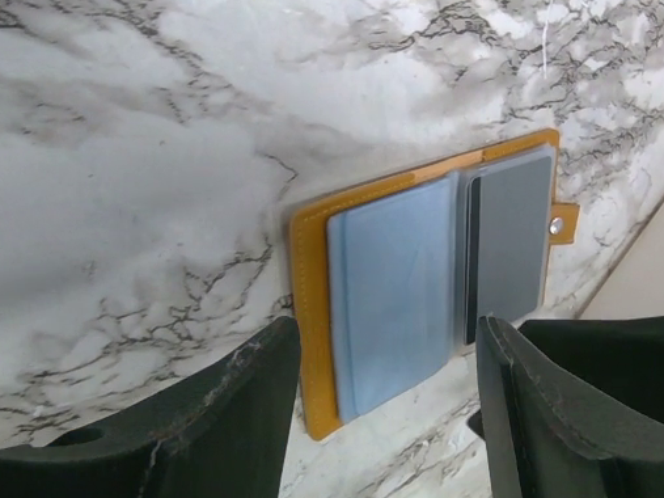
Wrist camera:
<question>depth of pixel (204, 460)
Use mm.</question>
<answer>Its depth is about 83 mm.</answer>
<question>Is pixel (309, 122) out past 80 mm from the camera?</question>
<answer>yes</answer>
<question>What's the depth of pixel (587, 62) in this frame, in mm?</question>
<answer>Somewhere near 272 mm.</answer>
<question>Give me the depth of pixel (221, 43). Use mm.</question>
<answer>Pixel (221, 43) sits about 167 mm away.</answer>
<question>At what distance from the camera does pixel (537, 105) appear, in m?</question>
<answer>Looks like 0.260 m.</answer>
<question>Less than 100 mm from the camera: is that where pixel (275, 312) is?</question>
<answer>no</answer>
